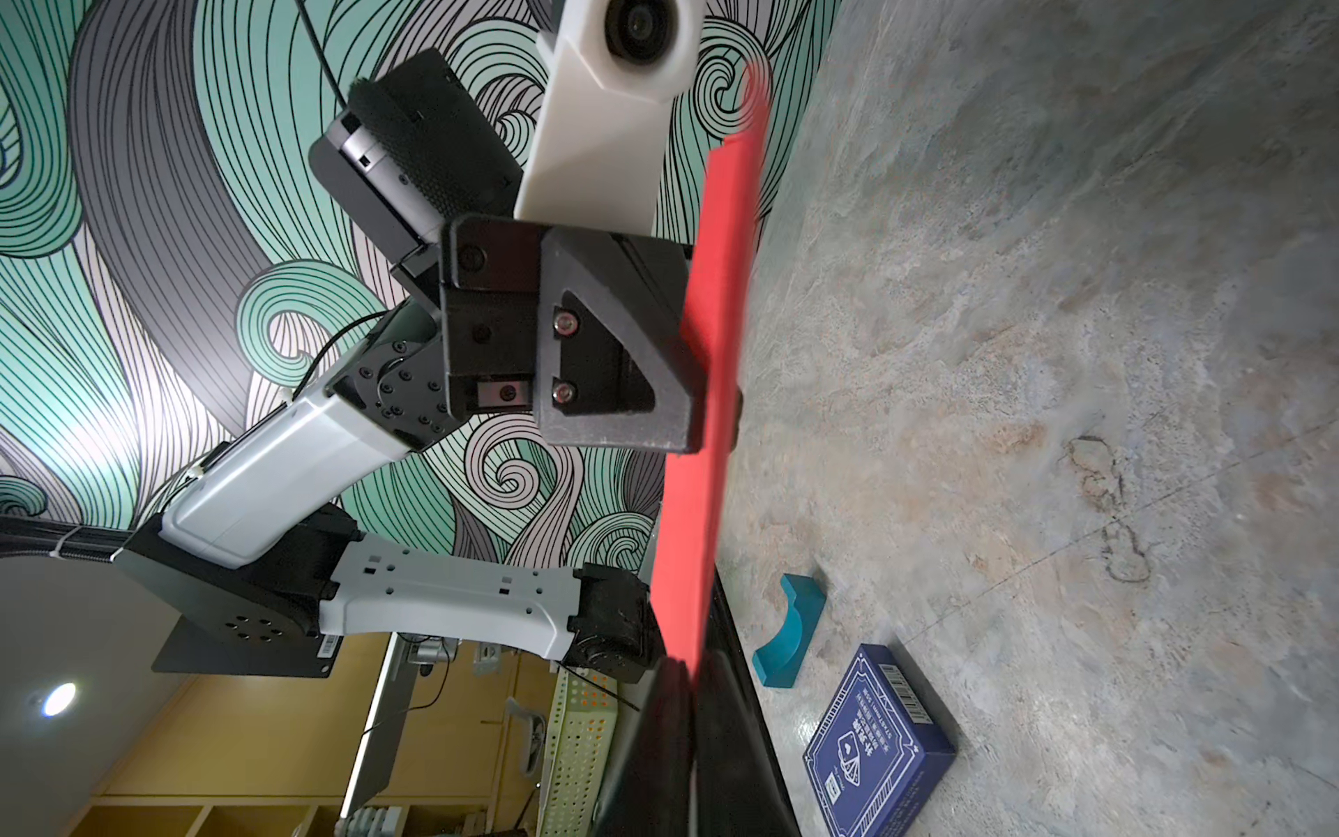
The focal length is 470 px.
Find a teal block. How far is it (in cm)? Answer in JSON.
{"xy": [778, 658], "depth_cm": 34.9}
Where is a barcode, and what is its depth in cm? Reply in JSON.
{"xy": [895, 678], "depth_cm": 24.9}
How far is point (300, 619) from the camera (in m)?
0.349
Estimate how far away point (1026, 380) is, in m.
0.223
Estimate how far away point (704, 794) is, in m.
0.065
